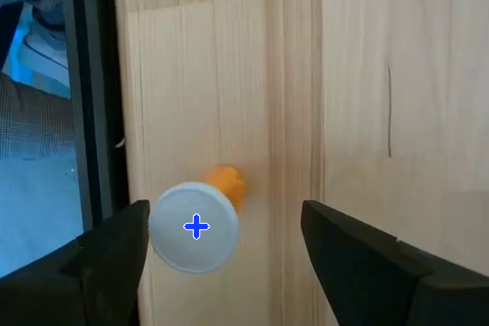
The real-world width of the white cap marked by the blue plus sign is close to 26 millimeters.
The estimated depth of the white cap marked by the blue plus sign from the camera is 91 millimeters.
